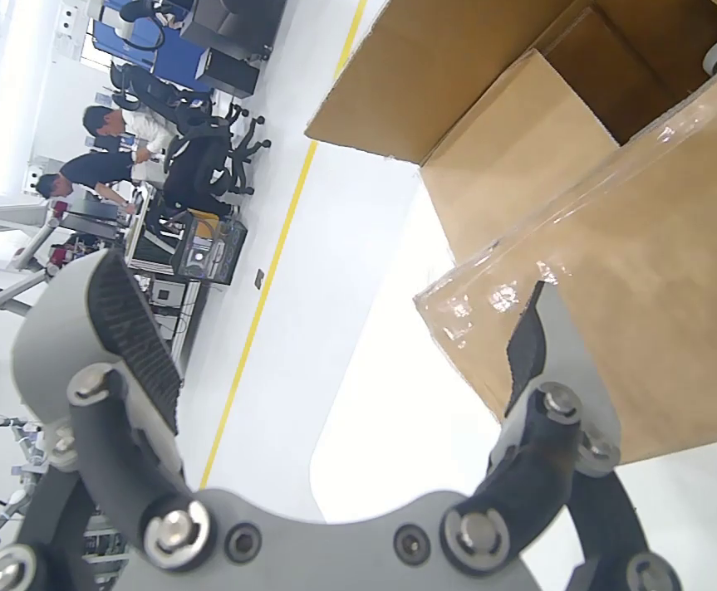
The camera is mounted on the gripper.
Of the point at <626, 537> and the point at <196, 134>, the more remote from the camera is the point at <196, 134>.
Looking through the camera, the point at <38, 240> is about 3.19 m away.
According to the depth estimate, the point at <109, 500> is 0.06 m from the camera.
